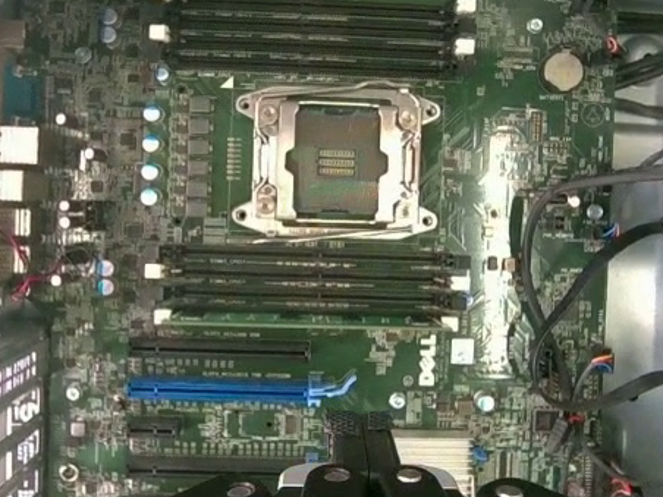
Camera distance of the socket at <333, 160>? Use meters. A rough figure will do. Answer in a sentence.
From where the picture was taken, the socket at <333, 160> is about 0.29 meters away.
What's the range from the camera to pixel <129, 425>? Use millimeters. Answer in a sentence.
The camera is separated from pixel <129, 425> by 299 millimeters.
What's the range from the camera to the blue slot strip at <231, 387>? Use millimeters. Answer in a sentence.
The blue slot strip at <231, 387> has a depth from the camera of 294 millimeters.
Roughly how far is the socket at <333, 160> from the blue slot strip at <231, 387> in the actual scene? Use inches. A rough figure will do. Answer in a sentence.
The actual distance between the socket at <333, 160> and the blue slot strip at <231, 387> is close to 5 inches.
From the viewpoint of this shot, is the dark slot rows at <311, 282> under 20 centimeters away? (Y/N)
N
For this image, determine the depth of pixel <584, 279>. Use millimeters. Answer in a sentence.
Seen from the camera, pixel <584, 279> lies at a depth of 285 millimeters.
